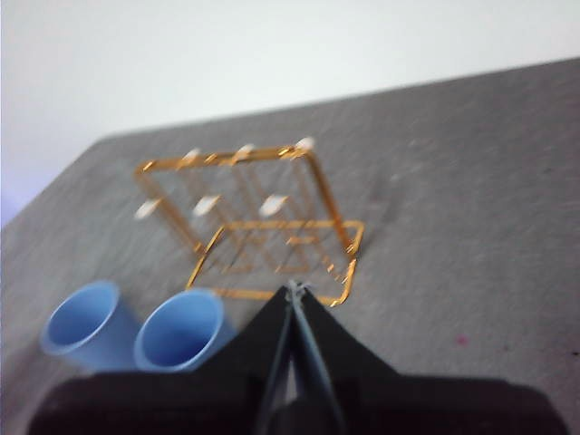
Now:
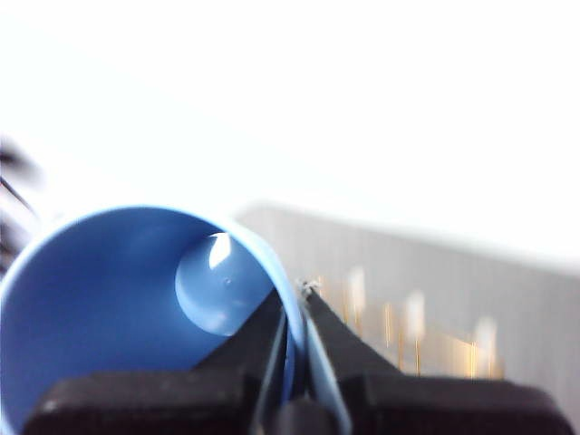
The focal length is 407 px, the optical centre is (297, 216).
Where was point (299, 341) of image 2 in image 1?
moved
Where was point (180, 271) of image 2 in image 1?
out of view
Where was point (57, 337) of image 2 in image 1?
out of view
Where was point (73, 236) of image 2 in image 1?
moved
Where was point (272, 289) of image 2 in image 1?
moved
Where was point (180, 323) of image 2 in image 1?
out of view
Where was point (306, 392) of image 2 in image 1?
on the gripper
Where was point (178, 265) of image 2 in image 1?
out of view
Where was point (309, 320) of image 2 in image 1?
on the gripper
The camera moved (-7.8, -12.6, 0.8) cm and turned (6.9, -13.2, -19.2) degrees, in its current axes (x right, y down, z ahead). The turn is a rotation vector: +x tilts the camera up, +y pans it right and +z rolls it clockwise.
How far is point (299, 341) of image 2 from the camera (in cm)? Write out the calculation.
Match in image 1: it moved, so can't triangulate
Estimated depth ≈ 11.0 cm
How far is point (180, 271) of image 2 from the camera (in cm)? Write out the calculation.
Match in image 1: out of view, so can't triangulate
Estimated depth ≈ 20.0 cm
